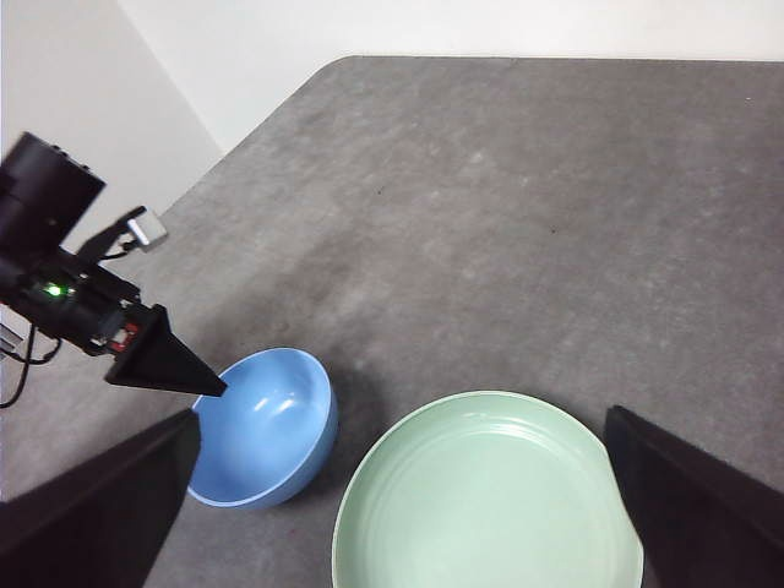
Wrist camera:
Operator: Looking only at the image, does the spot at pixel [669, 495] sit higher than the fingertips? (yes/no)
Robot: no
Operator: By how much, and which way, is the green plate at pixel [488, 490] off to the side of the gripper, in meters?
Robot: 0.060 m right
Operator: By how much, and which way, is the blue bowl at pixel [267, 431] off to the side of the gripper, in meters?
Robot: 0.117 m left
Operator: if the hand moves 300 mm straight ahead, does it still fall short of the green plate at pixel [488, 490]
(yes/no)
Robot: no
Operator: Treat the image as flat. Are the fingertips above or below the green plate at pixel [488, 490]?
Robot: above
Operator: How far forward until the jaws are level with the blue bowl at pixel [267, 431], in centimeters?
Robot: 30.1 cm
